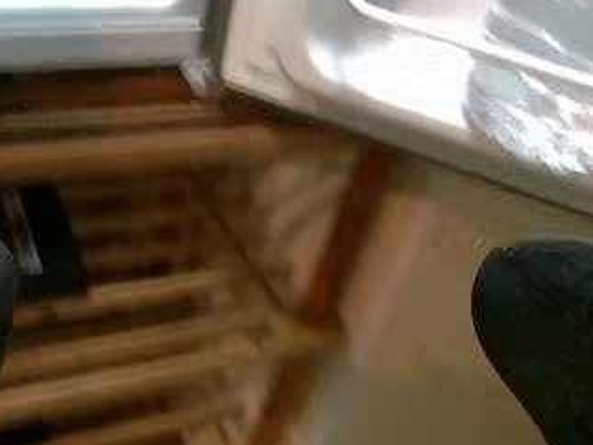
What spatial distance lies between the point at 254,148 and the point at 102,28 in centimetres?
10.5

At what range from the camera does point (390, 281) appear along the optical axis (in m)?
0.548

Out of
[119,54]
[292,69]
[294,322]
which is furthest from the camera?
[294,322]

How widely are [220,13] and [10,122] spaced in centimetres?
12.4

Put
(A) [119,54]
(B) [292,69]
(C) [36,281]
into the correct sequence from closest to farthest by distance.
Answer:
(B) [292,69], (A) [119,54], (C) [36,281]

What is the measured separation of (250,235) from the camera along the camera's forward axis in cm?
59.8

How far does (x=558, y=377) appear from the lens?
9.0cm

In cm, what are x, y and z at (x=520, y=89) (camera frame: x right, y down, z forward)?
(7.5, -4.5, 26.6)

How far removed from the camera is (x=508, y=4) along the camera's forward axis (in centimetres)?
26.9

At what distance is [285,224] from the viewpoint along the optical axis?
22.73 inches

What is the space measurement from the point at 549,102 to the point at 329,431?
18.83 inches

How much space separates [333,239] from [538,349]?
1.514 ft

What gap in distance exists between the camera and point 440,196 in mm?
501

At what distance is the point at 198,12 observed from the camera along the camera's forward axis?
0.406 meters

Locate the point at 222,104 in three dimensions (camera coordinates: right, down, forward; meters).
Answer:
(-0.043, -0.068, 0.427)

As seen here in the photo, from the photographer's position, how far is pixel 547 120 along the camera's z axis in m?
0.269

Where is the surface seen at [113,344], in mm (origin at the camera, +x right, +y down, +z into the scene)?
(-135, 90, 539)

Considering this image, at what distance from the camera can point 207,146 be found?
40.1 cm

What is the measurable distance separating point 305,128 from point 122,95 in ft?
0.347

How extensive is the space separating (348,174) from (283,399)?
25.2cm

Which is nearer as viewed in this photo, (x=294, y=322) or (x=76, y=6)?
(x=76, y=6)
